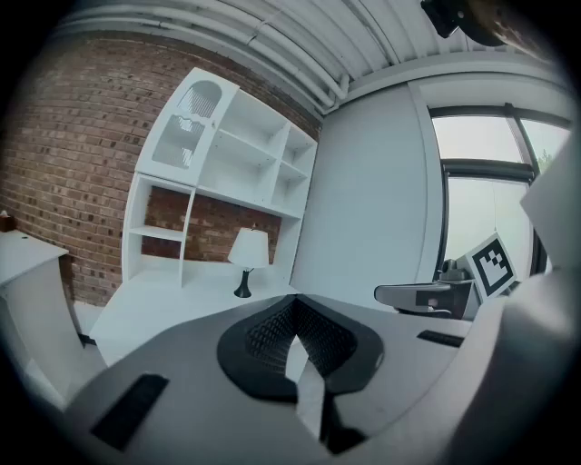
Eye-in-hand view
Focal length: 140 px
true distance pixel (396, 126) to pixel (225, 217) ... 160.5cm.
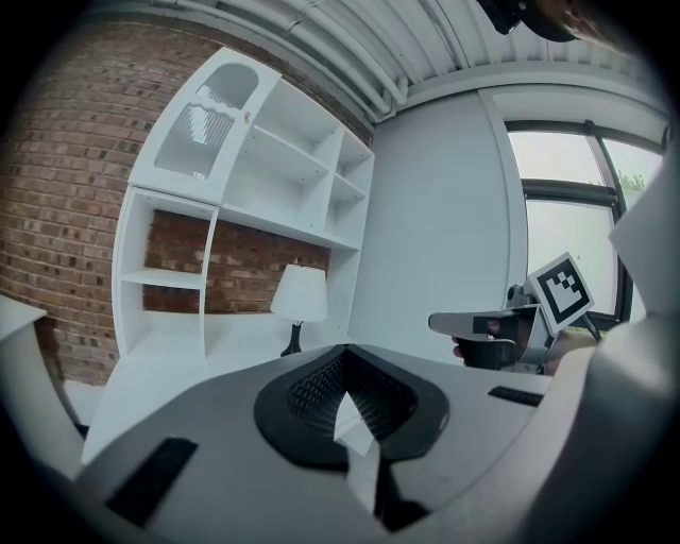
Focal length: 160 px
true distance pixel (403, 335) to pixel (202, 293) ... 110.1cm.
